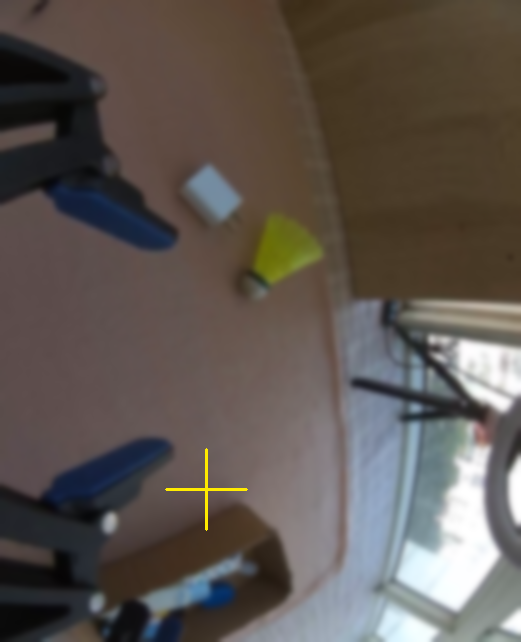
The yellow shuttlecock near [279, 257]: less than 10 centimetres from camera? No
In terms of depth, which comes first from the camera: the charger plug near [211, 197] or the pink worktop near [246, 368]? The charger plug
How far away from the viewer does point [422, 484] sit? 54.3 centimetres
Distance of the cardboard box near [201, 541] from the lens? 24.7 centimetres
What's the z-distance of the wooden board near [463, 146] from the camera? 23.0 centimetres
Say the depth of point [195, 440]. 26.7 centimetres
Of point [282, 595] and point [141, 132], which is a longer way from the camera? Point [282, 595]
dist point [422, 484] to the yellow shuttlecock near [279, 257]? 61.5 centimetres
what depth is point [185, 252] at 25.1 centimetres
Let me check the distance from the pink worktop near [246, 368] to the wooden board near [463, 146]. 33.6 centimetres
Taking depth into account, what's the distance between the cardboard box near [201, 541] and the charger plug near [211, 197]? 32.7 centimetres
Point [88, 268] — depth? 20.5 centimetres
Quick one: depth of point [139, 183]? 22.1 centimetres
